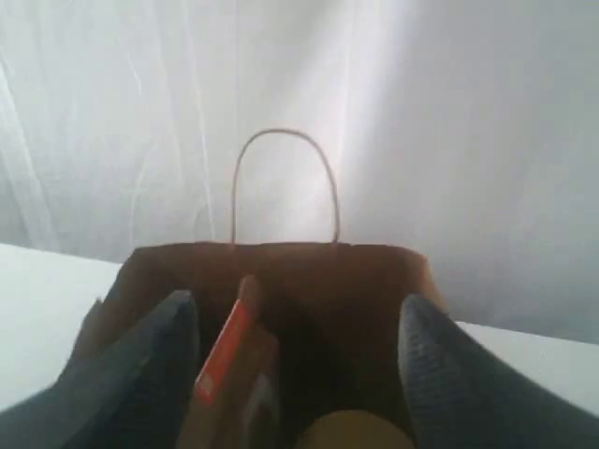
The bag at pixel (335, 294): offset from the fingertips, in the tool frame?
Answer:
right 1.2 inches / down 4.7 inches / forward 8.2 inches
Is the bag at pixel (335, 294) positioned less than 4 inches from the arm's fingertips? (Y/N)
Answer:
N
